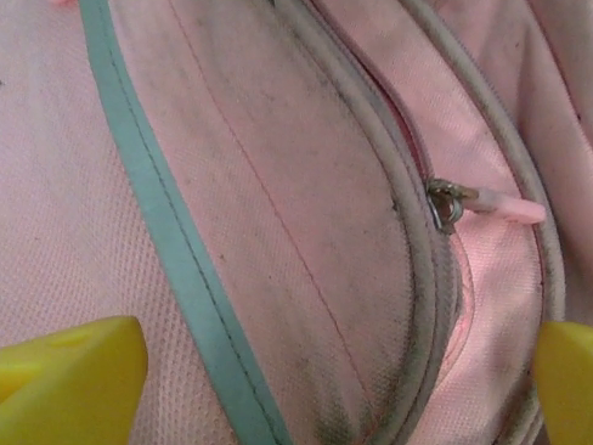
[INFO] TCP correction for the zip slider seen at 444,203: 0.9 in right, 0.8 in up
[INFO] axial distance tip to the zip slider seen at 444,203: 0.8 in
